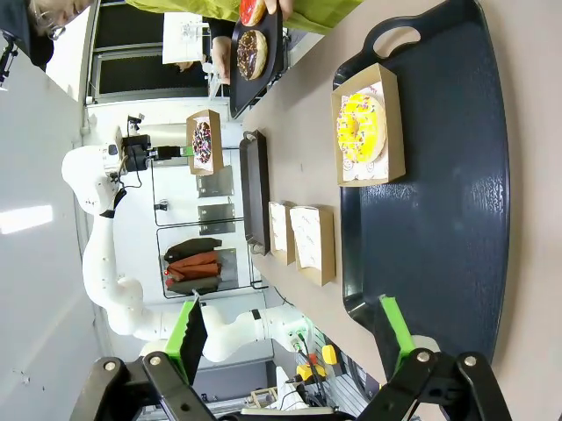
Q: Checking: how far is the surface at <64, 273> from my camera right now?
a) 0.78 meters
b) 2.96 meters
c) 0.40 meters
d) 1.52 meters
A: b) 2.96 meters
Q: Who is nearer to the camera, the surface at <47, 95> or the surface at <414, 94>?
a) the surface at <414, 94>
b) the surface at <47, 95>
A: a) the surface at <414, 94>
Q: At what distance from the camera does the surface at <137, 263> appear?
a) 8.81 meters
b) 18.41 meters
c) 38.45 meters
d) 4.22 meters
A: d) 4.22 meters
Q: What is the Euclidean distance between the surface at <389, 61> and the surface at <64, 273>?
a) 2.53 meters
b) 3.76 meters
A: b) 3.76 meters
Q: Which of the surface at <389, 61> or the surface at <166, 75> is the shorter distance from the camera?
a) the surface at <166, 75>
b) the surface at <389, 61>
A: b) the surface at <389, 61>
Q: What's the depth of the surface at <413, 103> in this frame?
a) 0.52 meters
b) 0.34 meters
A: b) 0.34 meters
